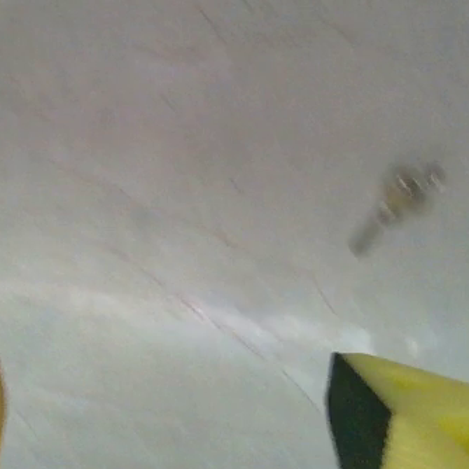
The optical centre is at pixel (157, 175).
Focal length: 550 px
**Question:** In the camera frame (x forward, y right, z down), what are the coordinates of the key if the origin is placed at the point where the gripper's fingertips meet? Use cm.
**Answer:** (9.4, 8.1, -2.5)

